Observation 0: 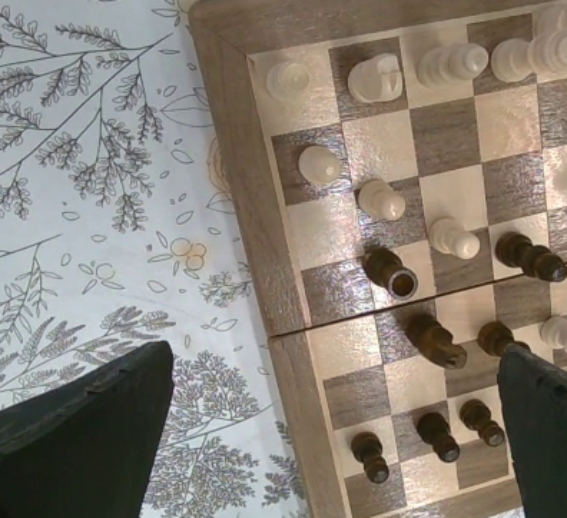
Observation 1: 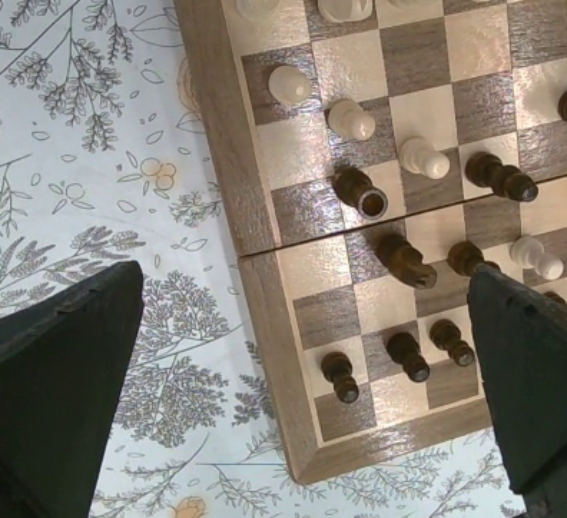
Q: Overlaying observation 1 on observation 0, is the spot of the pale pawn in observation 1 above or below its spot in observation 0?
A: above
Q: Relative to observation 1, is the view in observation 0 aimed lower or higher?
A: higher
